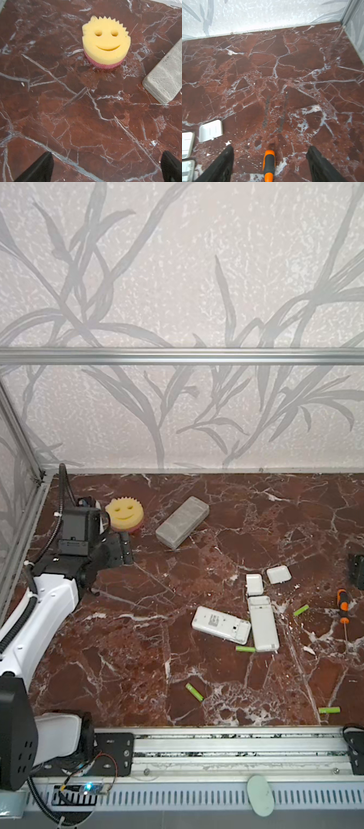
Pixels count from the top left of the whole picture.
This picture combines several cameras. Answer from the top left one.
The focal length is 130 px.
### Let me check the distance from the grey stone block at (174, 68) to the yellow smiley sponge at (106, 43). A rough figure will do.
Taking depth into account, the grey stone block at (174, 68) and the yellow smiley sponge at (106, 43) are 15 cm apart.

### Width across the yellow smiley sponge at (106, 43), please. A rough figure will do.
Width-wise, the yellow smiley sponge at (106, 43) comes in at 10 cm.

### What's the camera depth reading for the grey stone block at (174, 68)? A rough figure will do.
The estimated depth of the grey stone block at (174, 68) from the camera is 26 cm.

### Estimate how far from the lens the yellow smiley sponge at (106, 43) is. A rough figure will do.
Along the camera's viewing axis, the yellow smiley sponge at (106, 43) is 25 cm out.

